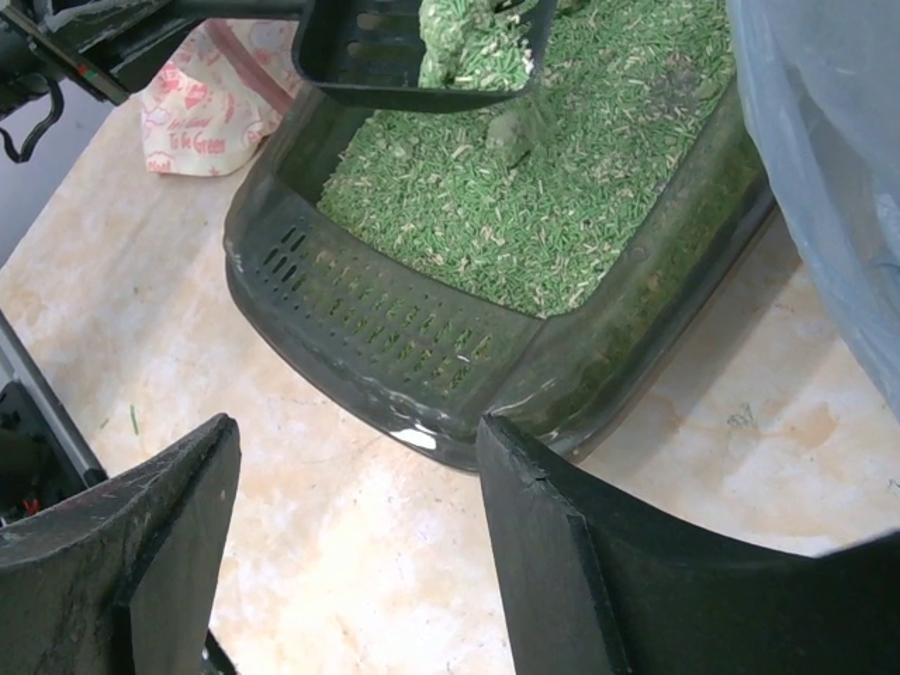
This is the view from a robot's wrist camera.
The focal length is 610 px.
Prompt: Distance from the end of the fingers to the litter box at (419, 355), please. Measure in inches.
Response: 4.9

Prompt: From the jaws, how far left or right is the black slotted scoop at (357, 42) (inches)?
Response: 0.2 left

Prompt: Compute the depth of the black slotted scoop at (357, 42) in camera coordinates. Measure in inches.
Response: 10.9

